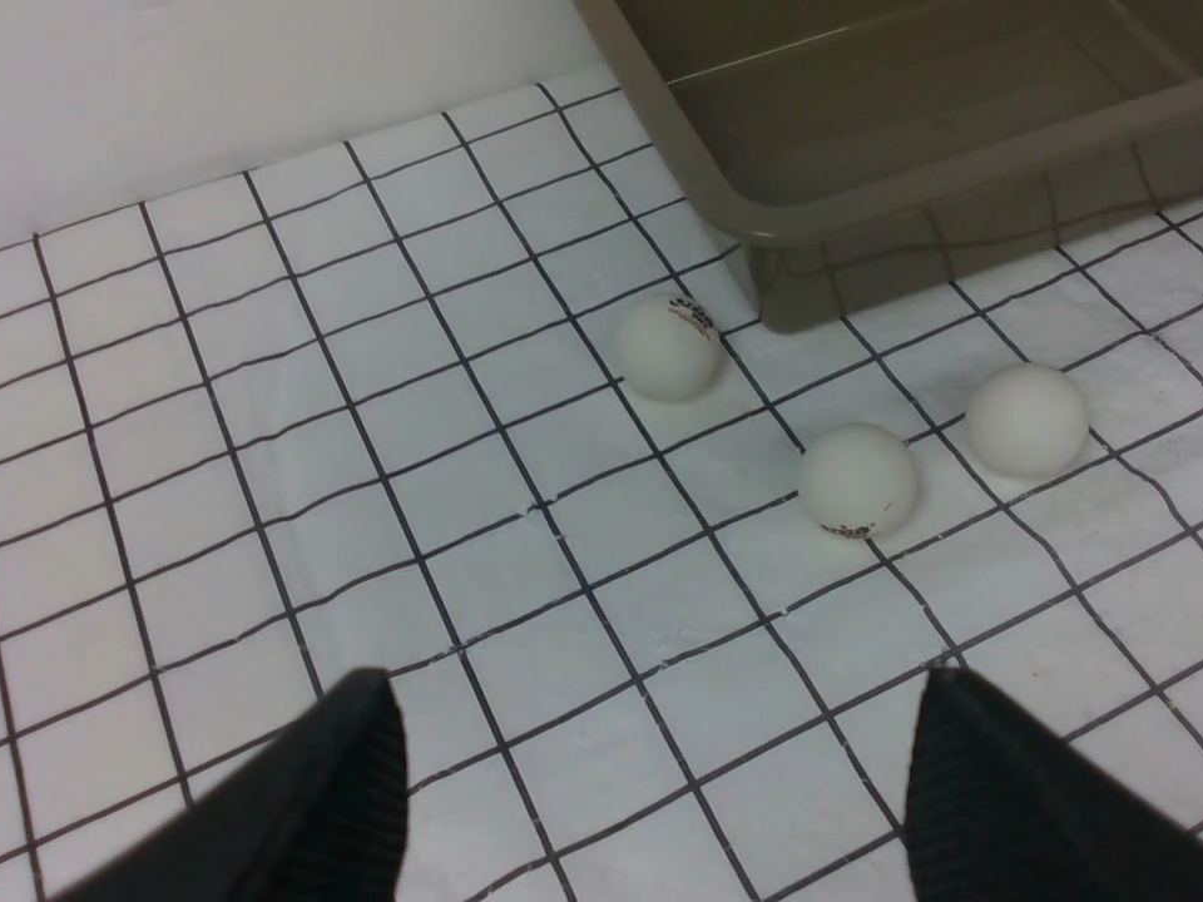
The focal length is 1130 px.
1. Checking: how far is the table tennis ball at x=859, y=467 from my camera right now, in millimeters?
378 millimeters from the camera.
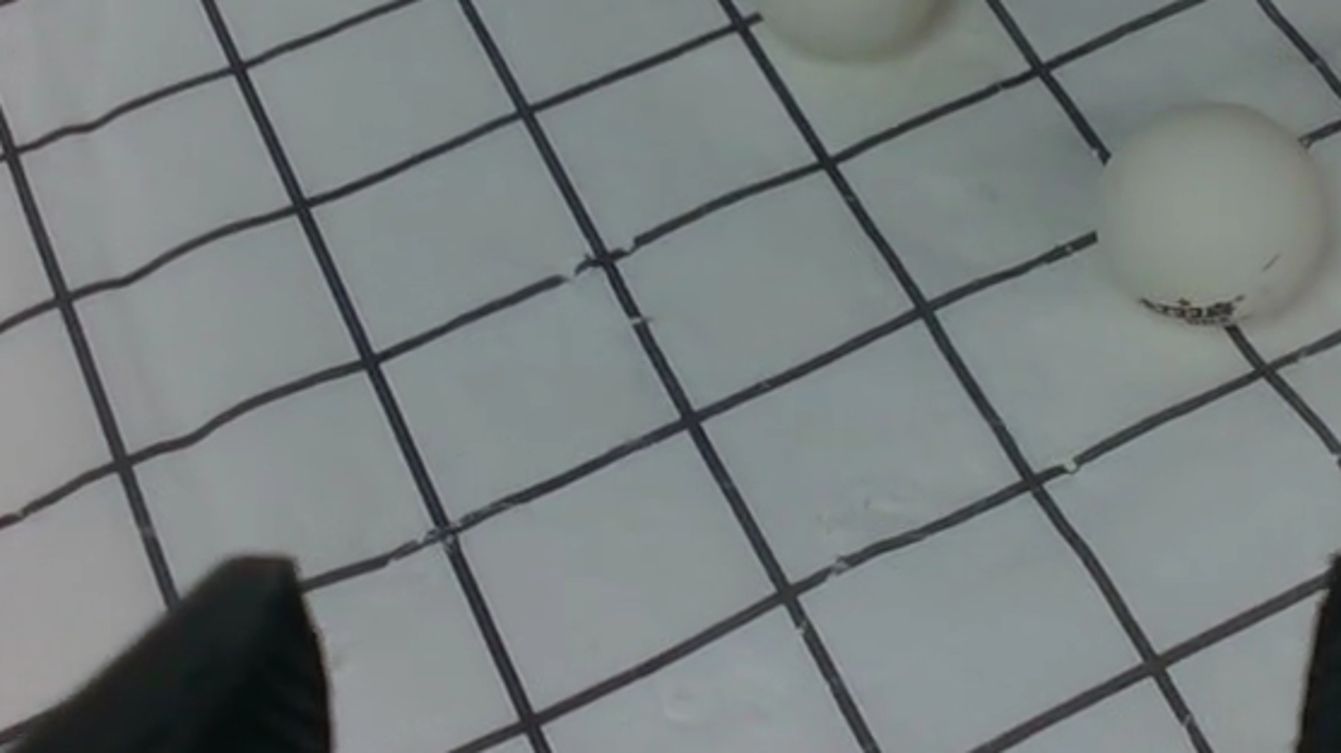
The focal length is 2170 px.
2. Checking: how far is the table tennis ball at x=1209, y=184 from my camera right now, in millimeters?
379 millimeters from the camera.
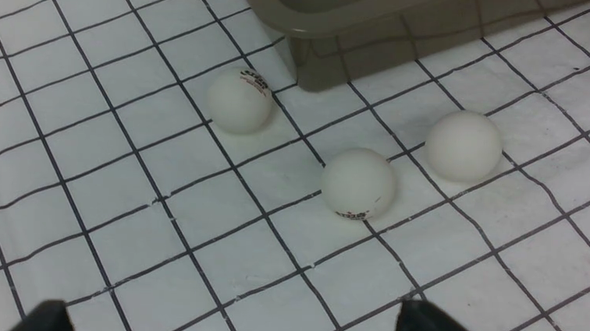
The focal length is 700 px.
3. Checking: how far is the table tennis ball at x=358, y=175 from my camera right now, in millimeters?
378 millimeters from the camera.
